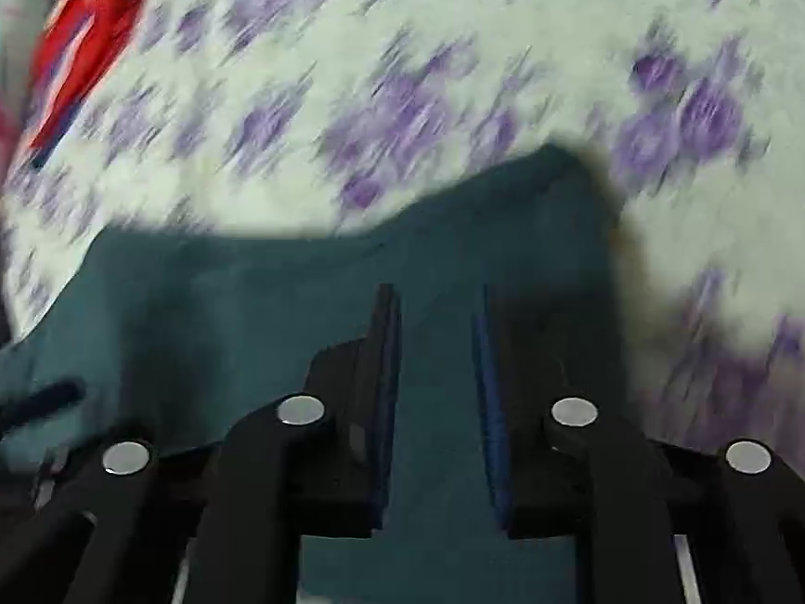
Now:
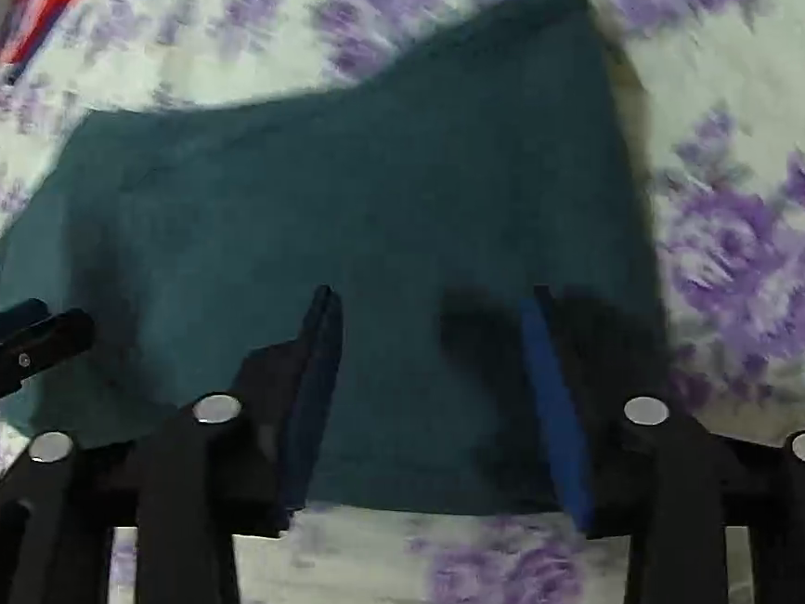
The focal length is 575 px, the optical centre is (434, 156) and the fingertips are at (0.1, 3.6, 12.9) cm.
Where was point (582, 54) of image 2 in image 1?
[579, 218]
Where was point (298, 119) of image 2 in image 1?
[314, 261]
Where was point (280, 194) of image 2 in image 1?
[298, 334]
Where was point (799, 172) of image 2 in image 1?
[788, 328]
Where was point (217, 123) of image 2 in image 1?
[238, 255]
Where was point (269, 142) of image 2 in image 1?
[288, 281]
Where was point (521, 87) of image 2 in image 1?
[521, 248]
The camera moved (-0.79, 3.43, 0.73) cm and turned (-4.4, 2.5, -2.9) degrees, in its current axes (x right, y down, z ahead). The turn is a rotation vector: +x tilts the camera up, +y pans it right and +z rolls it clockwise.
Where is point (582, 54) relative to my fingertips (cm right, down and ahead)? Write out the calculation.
In image 1: (579, 218)
Lens distortion: small
With the camera's turn undone = (579, 218) rotated by (4.4, -2.5, 2.9) degrees = (550, 180)
Shift in y = 180 - 54 = 126 px
Pixels from centre = 180 - 156 = 24 px
Depth = (focal length * move down - pixels from centre * move ahead) / shift = (575 * 3.43 - 24 * 0.73) / 126 = (1972.25 - 17.52) / 126 = 1954.73 / 126 = 15.5 cm
Right of the camera ≈ 4.1 cm
Down from the camera ≈ -2.9 cm
Offset = (right, down, depth) - fingertips = (4.1, -2.9, 15.5) - (0.1, 3.6, 12.9) = (4.0, -6.5, 2.6) cm
Would the fingertips close on that exact spot? no
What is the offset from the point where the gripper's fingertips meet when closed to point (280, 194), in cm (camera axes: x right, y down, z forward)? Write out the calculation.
In image 1: (298, 334)
Lens distortion: too large to triangulate
Depth by eye ≈ 19.4 cm
Right of the camera = (x - centre x) * depth / focal length = (280 - 434) * 19.4 / 575 = -5.2 cm
Down from the camera = (y - centre y) * depth / focal length = (194 - 156) * 19.4 / 575 = 1.3 cm
Offset = (right, down, depth) - fingertips = (-5.2, 1.3, 19.4) - (0.1, 3.6, 12.9) = (-5.3, -2.3, 6.5) cm
Would the fingertips close on that exact spot? no
